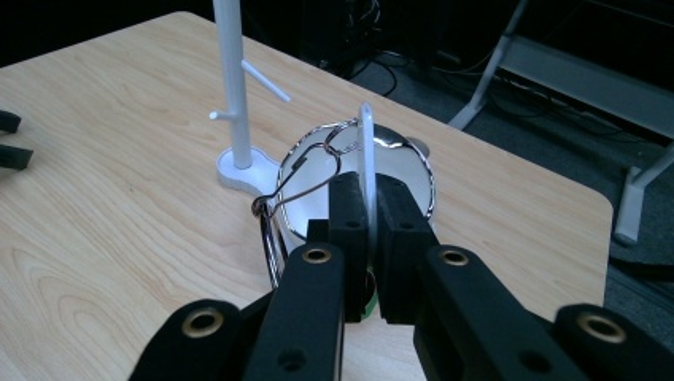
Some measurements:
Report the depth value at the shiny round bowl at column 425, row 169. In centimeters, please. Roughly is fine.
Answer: 28 centimeters
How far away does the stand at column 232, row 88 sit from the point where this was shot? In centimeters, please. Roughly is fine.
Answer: 32 centimeters
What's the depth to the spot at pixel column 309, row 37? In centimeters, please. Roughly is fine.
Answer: 161 centimeters
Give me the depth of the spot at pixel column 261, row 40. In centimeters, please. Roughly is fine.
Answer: 158 centimeters
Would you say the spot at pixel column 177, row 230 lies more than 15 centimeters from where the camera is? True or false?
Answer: true
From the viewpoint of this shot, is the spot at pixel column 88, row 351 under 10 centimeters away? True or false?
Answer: false
